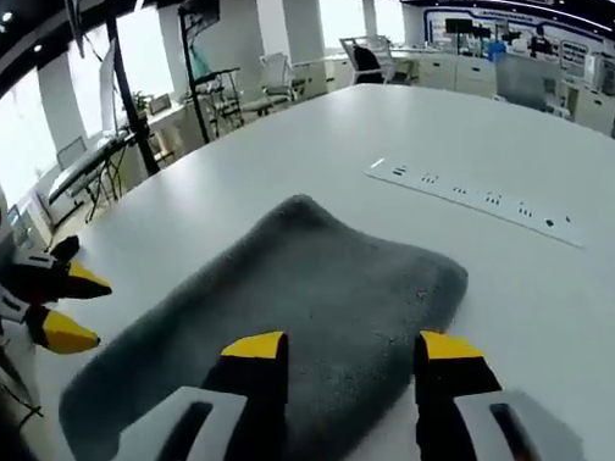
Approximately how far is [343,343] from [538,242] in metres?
0.207

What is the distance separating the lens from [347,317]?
0.153 m

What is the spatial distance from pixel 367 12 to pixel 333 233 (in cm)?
655.1

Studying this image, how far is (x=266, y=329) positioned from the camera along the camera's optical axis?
0.540 ft

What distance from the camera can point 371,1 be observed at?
13.603ft

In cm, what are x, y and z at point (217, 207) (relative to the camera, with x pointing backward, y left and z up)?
(-33.3, 12.1, 2.9)

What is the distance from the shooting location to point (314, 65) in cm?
345.0

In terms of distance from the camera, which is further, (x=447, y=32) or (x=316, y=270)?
(x=447, y=32)

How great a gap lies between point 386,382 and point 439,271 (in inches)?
3.16

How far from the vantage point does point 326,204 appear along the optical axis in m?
0.287

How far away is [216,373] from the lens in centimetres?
7.8

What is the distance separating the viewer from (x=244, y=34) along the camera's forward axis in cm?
366.1

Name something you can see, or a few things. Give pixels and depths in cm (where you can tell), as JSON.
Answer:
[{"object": "white power strip", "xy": [471, 198], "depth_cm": 24.3}, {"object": "white table", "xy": [528, 301], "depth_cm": 13.8}, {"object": "folded grey terry towel", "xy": [270, 301], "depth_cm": 18.2}, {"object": "broad white worktop", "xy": [576, 301]}]

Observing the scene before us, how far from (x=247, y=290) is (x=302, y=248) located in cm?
5.7

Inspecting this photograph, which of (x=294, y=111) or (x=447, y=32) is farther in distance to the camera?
(x=447, y=32)

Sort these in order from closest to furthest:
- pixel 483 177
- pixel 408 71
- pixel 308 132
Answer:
1. pixel 483 177
2. pixel 308 132
3. pixel 408 71

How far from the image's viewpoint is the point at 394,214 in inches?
9.89

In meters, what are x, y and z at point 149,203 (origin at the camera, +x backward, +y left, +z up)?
(-0.410, 0.293, 0.046)
